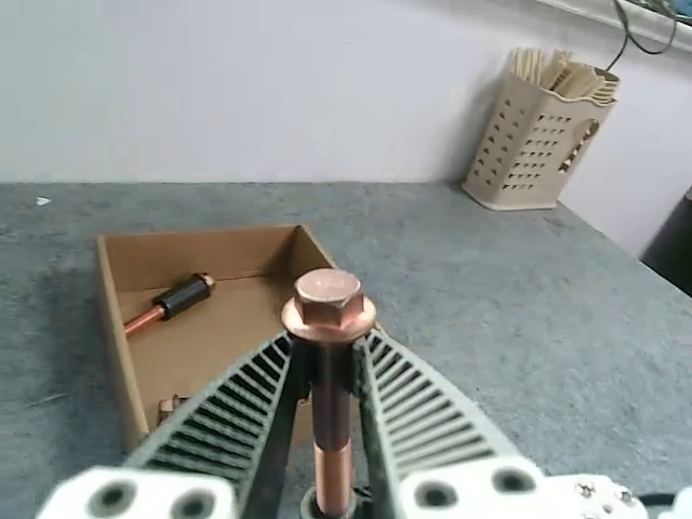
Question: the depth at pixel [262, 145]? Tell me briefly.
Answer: Around 0.505 m.

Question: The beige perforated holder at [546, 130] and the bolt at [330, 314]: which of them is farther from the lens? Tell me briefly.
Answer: The beige perforated holder is the more distant one.

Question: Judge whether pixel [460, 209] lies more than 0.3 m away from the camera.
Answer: yes

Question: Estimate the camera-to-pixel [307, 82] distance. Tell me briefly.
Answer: I'd estimate 0.488 m.

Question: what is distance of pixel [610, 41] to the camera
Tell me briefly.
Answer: Somewhere near 0.665 m.

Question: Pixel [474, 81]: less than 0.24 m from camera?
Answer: no

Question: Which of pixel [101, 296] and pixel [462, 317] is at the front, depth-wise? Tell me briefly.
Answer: Pixel [101, 296] is in front.

